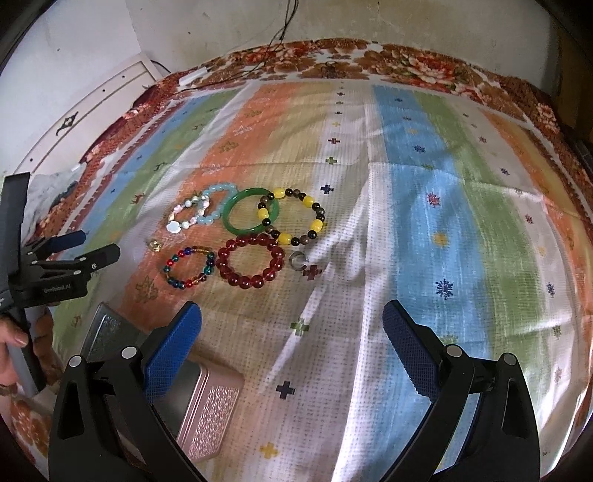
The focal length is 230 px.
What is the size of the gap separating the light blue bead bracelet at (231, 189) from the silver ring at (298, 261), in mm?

113 mm.

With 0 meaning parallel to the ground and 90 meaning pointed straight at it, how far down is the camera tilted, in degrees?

56°.

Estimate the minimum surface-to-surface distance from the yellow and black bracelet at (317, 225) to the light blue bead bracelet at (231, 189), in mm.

53 mm.

